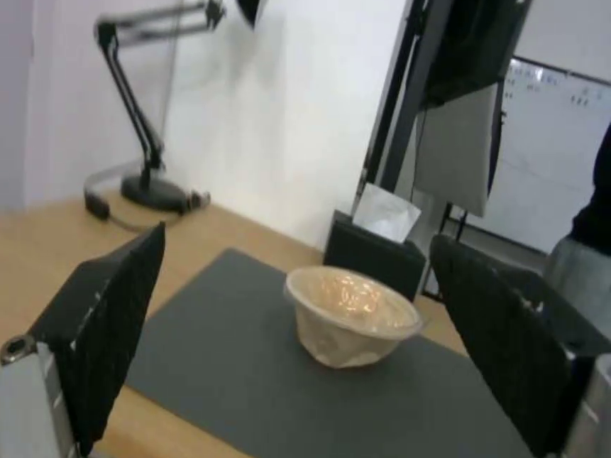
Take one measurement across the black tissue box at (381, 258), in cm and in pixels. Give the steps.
True span ≈ 19.9 cm
Opposite edges: (328, 236), (421, 275)
Span in pixels = sqrt((421 - 328)^2 + (275 - 236)^2) = 101 px
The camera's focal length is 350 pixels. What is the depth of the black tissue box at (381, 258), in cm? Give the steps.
Distance from the camera = focal length * true span / span in pixels = 350 * 19.9 / 101 = 69.0 cm
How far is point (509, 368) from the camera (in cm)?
9.1
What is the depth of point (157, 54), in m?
0.875
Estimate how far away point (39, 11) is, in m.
0.921
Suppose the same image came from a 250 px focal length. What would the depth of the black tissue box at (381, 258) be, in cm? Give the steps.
Distance from the camera = focal length * true span / span in pixels = 250 * 19.9 / 101 = 49.3 cm
